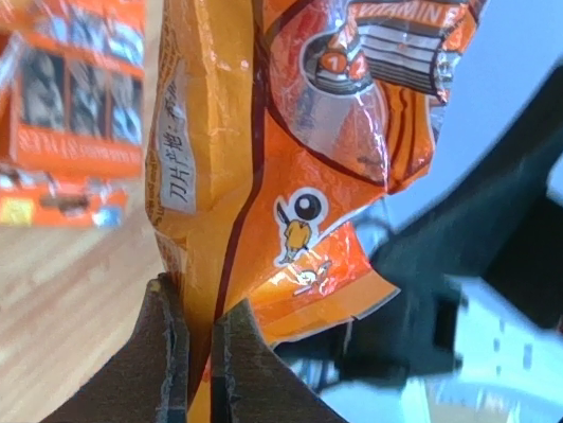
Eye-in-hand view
The distance from the bag at pixel (x=314, y=64) to pixel (x=160, y=416) is 55 mm.
The bag at pixel (x=314, y=64) has a depth from the camera of 103 mm.
The Euclidean distance from pixel (x=103, y=124) to pixel (x=328, y=9) measures 291 mm.
The camera sees pixel (x=328, y=9) at a depth of 100 mm.
The photo places pixel (x=160, y=416) at a depth of 78 mm.
The direct distance between pixel (x=518, y=295) and pixel (x=363, y=42) works out to 225 mm.
From the lens, pixel (x=103, y=124) is about 371 mm away.
The z-distance from the camera to pixel (x=135, y=153) is 395 mm.
